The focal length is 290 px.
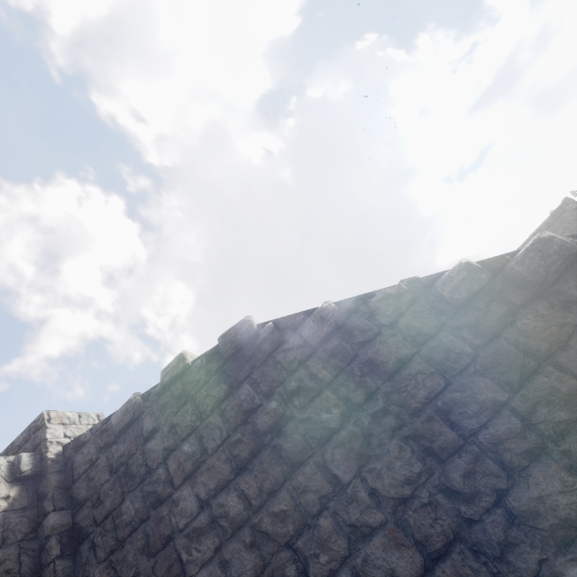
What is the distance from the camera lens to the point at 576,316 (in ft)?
10.2

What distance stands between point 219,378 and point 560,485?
13.5ft

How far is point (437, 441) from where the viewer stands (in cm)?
311

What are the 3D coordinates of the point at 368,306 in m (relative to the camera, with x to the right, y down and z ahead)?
(1.14, 0.26, 4.11)

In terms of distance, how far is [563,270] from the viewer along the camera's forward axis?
10.8 ft

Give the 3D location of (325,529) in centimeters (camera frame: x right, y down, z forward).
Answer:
(40, 265, 317)

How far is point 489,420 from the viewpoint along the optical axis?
3010mm

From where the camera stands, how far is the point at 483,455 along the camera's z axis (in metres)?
2.90

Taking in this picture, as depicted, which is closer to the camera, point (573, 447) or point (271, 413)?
point (573, 447)

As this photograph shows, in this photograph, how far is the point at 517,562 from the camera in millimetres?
2504

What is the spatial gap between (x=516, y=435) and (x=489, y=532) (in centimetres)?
91

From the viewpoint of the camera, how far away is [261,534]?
341 centimetres

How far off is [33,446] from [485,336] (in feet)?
25.4

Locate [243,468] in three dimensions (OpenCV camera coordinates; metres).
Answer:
(-0.59, 2.39, 3.83)

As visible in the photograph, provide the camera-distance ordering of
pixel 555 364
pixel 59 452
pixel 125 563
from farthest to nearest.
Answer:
1. pixel 59 452
2. pixel 125 563
3. pixel 555 364

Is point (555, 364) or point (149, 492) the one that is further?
point (149, 492)

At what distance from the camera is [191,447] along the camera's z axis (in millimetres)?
4289

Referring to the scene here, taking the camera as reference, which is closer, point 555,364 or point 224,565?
point 555,364

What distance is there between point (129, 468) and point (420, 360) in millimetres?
4738

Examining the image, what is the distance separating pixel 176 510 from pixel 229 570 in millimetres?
1063

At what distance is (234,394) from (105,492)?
8.85 feet

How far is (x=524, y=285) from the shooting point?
135 inches

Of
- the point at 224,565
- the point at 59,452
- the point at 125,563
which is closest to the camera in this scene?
the point at 224,565
